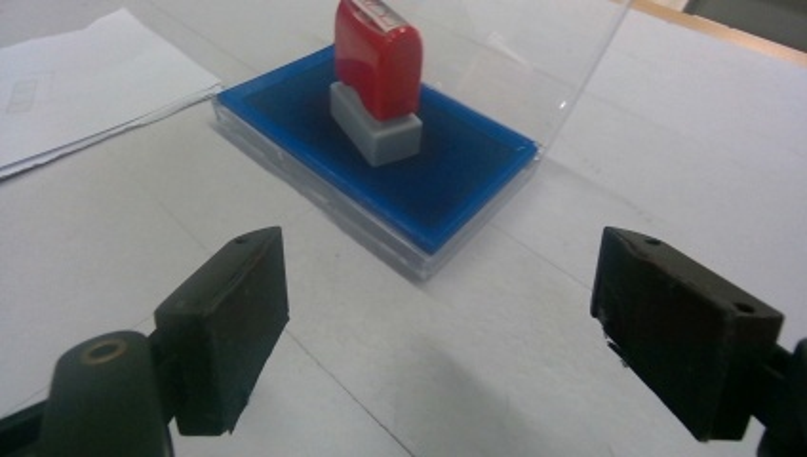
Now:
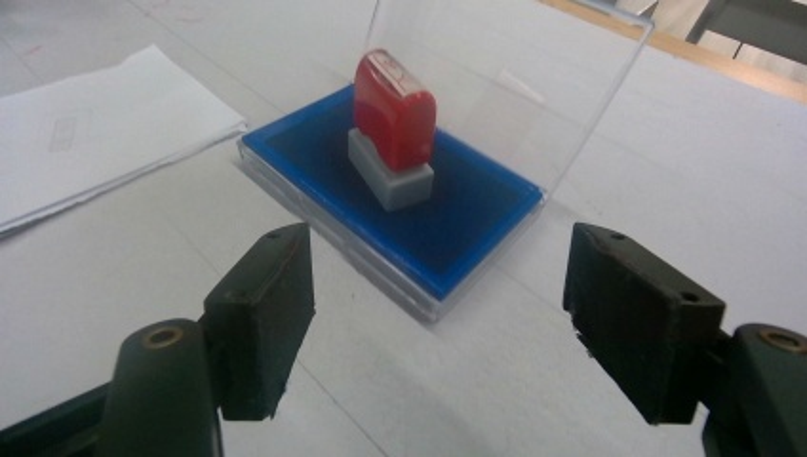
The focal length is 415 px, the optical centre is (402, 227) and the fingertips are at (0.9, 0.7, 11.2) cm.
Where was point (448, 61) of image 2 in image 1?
[434, 23]
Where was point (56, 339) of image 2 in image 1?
[7, 305]
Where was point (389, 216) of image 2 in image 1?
[375, 171]
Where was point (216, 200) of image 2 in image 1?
[189, 162]
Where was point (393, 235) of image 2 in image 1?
[379, 190]
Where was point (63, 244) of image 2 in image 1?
[19, 207]
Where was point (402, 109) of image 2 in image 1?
[385, 47]
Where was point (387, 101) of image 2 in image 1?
[368, 41]
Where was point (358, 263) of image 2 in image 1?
[343, 222]
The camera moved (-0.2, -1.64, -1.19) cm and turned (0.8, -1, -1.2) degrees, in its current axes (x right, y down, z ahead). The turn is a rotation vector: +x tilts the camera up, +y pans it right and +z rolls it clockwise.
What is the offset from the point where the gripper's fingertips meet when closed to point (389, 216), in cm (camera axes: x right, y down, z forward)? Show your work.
In image 1: (375, 171)
Lens distortion: small
With the camera's turn undone = (375, 171) rotated by (-0.8, 1, 1.2) degrees = (383, 176)
Shift in y = 176 - 216 = -40 px
Pixels from centre = 176 - 227 = -51 px
Depth = (focal length × move down - pixels from centre × move ahead) / shift = (415 × (-1.64) - (-51) × (-1.19)) / (-40) = (-680.6 - 60.69) / (-40) = -741.29 / (-40) = 18.5 cm
Right of the camera = (x - centre x) × depth / focal length = (389 - 402) × 18.5 / 415 = -0.6 cm
Down from the camera = (y - centre y) × depth / focal length = (216 - 227) × 18.5 / 415 = -0.5 cm
From the fingertips = (right, down, depth) - fingertips = (-0.6, -0.5, 18.5) - (0.9, 0.7, 11.2) = (-1.5, -1.2, 7.3) cm
Between the fingers? no
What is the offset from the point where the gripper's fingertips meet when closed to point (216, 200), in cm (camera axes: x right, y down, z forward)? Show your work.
In image 1: (189, 162)
Lens distortion: small
With the camera's turn undone = (189, 162) rotated by (-0.8, 1, 1.2) degrees = (200, 164)
Shift in y = 164 - 200 = -36 px
Pixels from centre = 164 - 227 = -63 px
Depth = (focal length × move down - pixels from centre × move ahead) / shift = (415 × (-1.64) - (-63) × (-1.19)) / (-36) = (-680.6 - 74.97) / (-36) = -755.57 / (-36) = 21.0 cm
Right of the camera = (x - centre x) × depth / focal length = (216 - 402) × 21.0 / 415 = -9.4 cm
Down from the camera = (y - centre y) × depth / focal length = (200 - 227) × 21.0 / 415 = -1.4 cm
From the fingertips = (right, down, depth) - fingertips = (-9.4, -1.4, 21.0) - (0.9, 0.7, 11.2) = (-10.3, -2.1, 9.8) cm
Between the fingers? no
